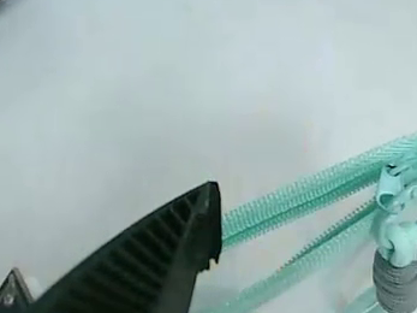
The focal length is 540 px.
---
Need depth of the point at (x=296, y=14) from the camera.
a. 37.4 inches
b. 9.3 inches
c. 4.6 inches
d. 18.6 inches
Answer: d
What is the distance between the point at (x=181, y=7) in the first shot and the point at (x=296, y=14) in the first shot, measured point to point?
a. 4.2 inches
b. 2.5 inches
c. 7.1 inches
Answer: a
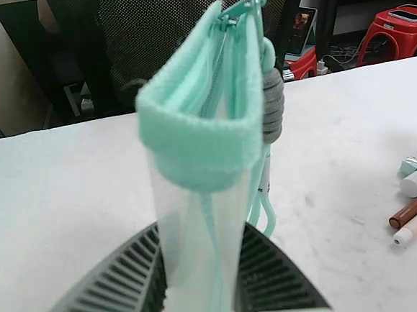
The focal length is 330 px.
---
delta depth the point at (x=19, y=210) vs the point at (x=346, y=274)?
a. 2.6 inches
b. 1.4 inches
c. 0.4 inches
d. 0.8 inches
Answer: b
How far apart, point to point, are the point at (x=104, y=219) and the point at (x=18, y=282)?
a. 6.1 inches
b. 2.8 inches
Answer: b
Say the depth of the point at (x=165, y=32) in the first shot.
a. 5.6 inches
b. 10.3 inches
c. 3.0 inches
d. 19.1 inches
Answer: d
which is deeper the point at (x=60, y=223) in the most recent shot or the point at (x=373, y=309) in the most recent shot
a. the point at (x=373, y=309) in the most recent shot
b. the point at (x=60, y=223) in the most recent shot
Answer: b
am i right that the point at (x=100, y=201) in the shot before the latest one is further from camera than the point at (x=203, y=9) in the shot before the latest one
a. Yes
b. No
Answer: b
